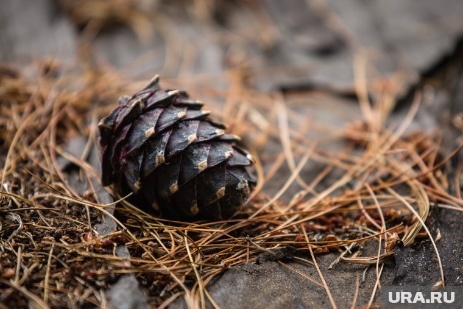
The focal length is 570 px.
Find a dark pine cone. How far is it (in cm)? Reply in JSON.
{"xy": [173, 156], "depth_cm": 21.9}
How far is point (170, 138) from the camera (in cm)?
22.0
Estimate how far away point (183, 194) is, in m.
0.223
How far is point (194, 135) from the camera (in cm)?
22.0
